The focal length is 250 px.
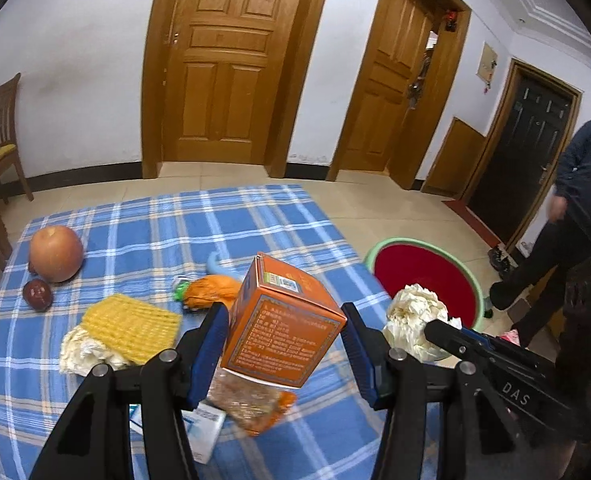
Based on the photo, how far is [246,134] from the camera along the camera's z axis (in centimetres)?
166.3

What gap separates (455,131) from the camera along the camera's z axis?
188.0 centimetres

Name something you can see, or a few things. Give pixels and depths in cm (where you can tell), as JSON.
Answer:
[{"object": "yellow foam net", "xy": [131, 326]}, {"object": "medicine box", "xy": [205, 428], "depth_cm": 13.5}, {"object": "person", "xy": [570, 203]}, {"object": "dark red fruit", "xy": [37, 294]}, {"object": "orange wrapper", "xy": [209, 292], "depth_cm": 21.8}, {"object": "orange carton", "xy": [279, 322], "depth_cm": 9.7}]

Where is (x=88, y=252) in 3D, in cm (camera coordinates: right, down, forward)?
(-27.5, 1.6, 24.3)

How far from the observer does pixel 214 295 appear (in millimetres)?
216

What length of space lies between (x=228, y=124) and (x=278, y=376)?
1.779 m

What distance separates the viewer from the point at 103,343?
130mm

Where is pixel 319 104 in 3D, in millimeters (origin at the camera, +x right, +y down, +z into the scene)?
(163, -890, 1444)

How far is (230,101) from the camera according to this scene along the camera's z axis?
1.464 meters

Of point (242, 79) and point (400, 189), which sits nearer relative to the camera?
point (242, 79)

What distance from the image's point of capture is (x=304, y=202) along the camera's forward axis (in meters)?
0.435

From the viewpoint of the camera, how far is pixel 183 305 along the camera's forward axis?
23.3cm

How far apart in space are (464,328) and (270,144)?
172.7 cm

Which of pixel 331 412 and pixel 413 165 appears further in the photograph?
pixel 413 165

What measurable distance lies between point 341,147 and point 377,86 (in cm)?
69.1

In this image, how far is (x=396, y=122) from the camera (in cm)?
208.8

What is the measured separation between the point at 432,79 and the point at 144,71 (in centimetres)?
225.4

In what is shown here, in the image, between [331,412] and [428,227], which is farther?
[428,227]
